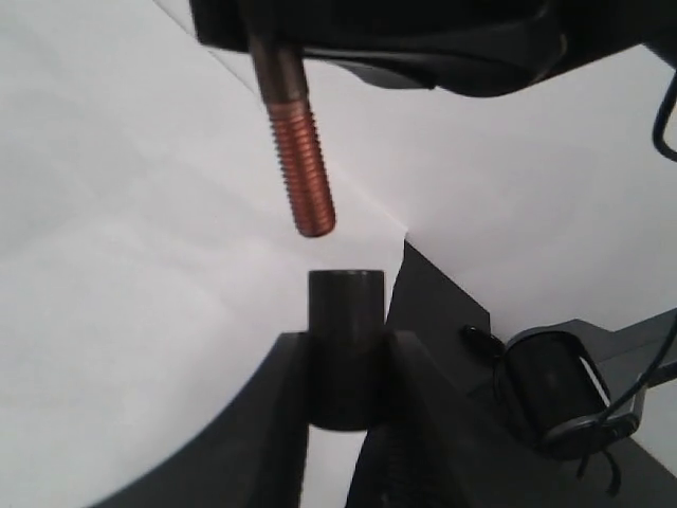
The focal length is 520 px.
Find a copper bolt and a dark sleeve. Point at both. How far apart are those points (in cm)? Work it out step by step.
Copper bolt: pixel (302, 159), depth ≈ 11.8 cm
Dark sleeve: pixel (344, 307), depth ≈ 11.3 cm
Gap in the image plane ≈ 3.4 cm
Depth gap = 11.8 - 11.3 = 0.5 cm
Straight-line distance = √(gap in the image plane² + depth gap²) = √(3.4² + 0.5²) = 3.4 cm
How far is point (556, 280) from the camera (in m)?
0.70
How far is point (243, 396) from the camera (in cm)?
8.8
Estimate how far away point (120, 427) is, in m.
0.32
